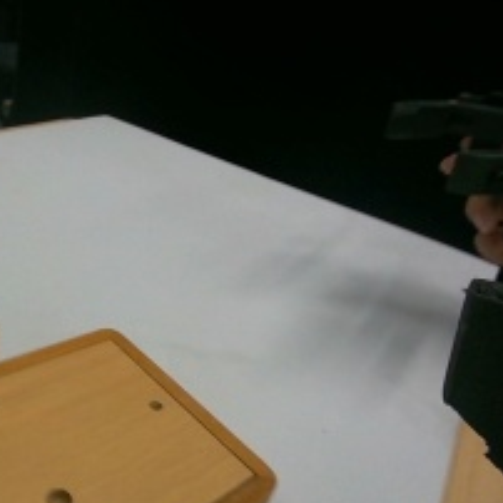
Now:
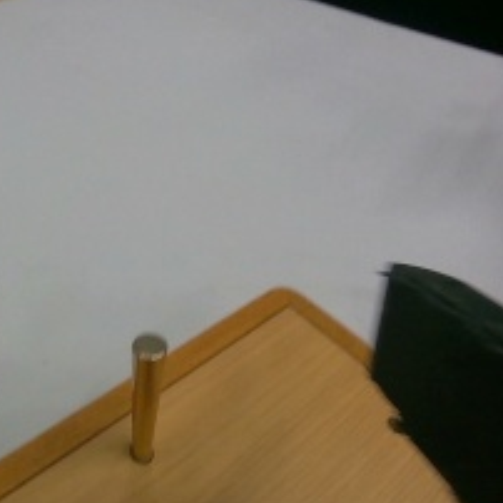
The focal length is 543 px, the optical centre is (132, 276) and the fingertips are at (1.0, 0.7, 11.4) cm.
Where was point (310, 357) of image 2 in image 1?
[113, 366]
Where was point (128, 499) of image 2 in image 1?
out of view
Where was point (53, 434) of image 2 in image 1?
out of view
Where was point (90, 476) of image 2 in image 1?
out of view
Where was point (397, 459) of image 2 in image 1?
[147, 421]
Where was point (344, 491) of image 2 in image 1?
[106, 432]
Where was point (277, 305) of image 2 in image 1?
[102, 337]
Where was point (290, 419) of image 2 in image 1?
[86, 395]
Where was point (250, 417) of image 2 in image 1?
[61, 391]
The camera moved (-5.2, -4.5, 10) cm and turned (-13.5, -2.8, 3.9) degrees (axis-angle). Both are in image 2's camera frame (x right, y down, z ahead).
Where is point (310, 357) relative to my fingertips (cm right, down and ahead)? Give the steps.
Match in image 1: (113, 366)
Lens distortion: small
With the camera's turn undone = (113, 366) rotated by (13.5, 2.8, -3.9) degrees = (141, 237)
Shift in x = 141 - 310 = -169 px
Pixels from centre = 141 - 132 = 9 px
Depth = (focal length * move right - pixels from centre * move ahead) / shift = (543 * (-5.2) - 9 * 10) / (-169) = (-2823.6 - 90) / (-169) = -2913.6 / (-169) = 17.2 cm
Right of the camera = (x - centre x) * depth / focal length = (310 - 132) * 17.2 / 543 = 5.6 cm
Down from the camera = (y - centre y) * depth / focal length = (357 - 276) * 17.2 / 543 = 2.6 cm
Offset = (right, down, depth) - fingertips = (5.6, 2.6, 17.2) - (1.0, 0.7, 11.4) = (4.6, 1.9, 5.8) cm
Would the fingertips close on that exact spot? no
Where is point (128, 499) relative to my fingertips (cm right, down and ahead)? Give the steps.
Match in image 1: out of view, so can't triangulate
Depth ~ 13.3 cm
Right of the camera = (x - centre x) * depth / focal length = (128 - 132) * 13.3 / 543 = -0.1 cm
Down from the camera = (y - centre y) * depth / focal length = (499 - 276) * 13.3 / 543 = 5.5 cm
Offset = (right, down, depth) - fingertips = (-0.1, 5.5, 13.3) - (1.0, 0.7, 11.4) = (-1.1, 4.8, 1.9) cm
Would the fingertips close on that exact spot? no
